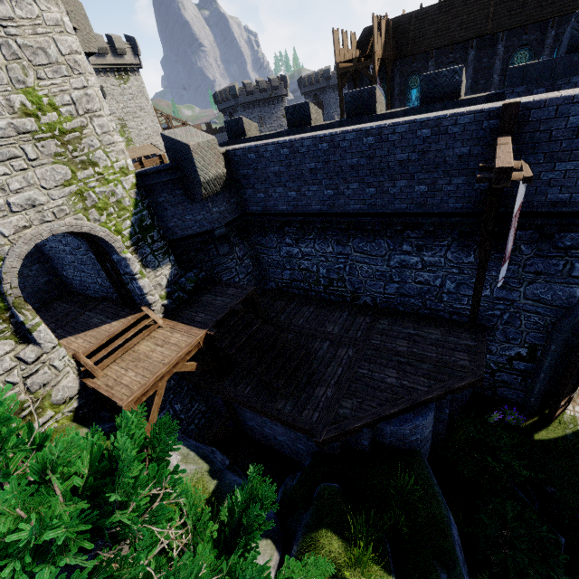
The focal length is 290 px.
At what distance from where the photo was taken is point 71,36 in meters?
8.04

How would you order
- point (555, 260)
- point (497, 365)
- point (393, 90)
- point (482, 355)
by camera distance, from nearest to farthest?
point (555, 260) → point (482, 355) → point (497, 365) → point (393, 90)

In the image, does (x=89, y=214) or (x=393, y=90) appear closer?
(x=89, y=214)

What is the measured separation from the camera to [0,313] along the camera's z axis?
7.49m

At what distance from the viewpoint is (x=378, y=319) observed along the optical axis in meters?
11.8

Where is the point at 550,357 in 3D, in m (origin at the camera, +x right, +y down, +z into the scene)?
(8.78, 2.30, 9.74)

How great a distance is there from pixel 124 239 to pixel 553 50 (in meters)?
32.9

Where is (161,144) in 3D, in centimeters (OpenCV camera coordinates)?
(-1954, -2216, 4419)

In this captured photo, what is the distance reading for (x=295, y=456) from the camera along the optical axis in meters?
11.3

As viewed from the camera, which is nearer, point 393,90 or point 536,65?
point 536,65

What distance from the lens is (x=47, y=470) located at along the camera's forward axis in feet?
5.59

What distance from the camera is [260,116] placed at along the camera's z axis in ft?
177

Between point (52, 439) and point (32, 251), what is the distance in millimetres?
10301

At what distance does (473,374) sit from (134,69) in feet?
170

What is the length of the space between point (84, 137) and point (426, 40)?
2998cm

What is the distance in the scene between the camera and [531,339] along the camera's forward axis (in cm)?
996

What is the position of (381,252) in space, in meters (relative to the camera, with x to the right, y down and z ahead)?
(3.49, -1.39, 11.02)

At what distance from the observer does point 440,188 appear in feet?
27.6

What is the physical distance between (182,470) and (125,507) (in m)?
0.90

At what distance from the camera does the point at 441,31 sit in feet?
80.9

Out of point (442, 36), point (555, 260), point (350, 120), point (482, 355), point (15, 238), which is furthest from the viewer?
point (442, 36)

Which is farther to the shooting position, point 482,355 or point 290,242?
point 290,242

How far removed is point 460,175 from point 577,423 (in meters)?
10.1
